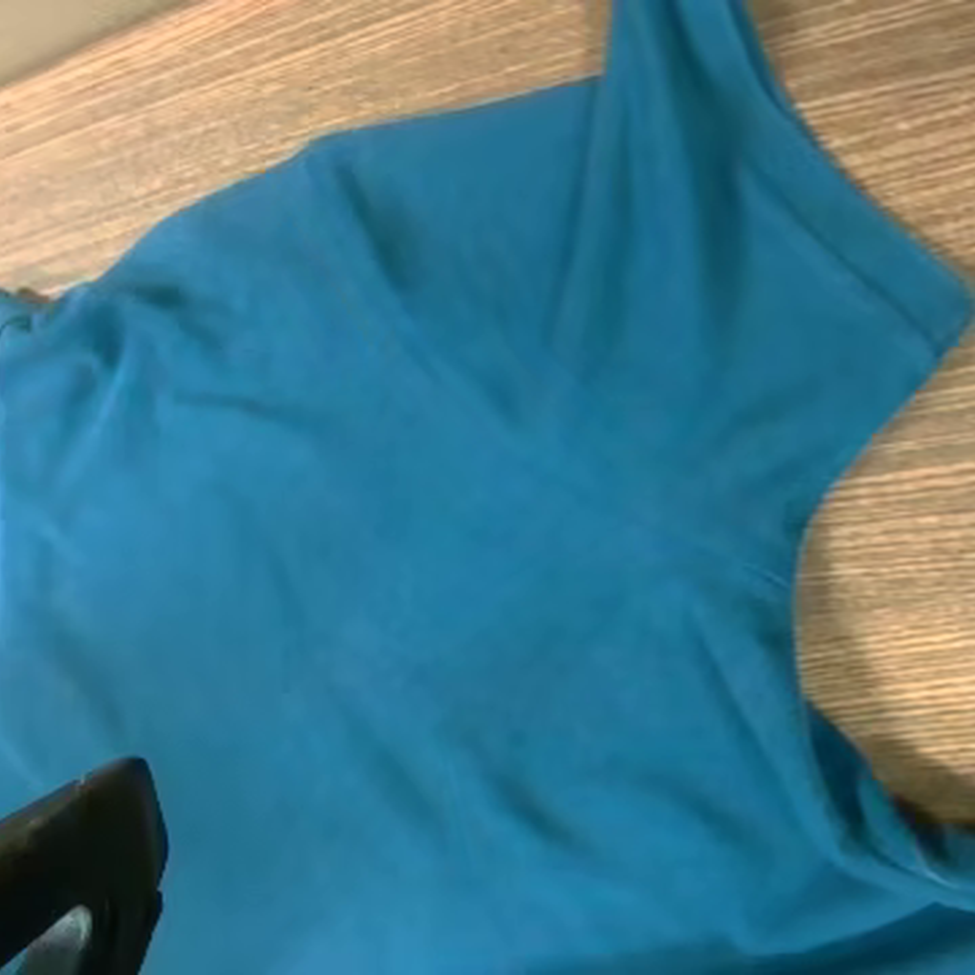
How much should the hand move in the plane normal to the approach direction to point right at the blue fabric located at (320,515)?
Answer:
10.5cm to the left, 7.3cm down.
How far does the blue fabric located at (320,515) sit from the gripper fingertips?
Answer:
25.0cm.
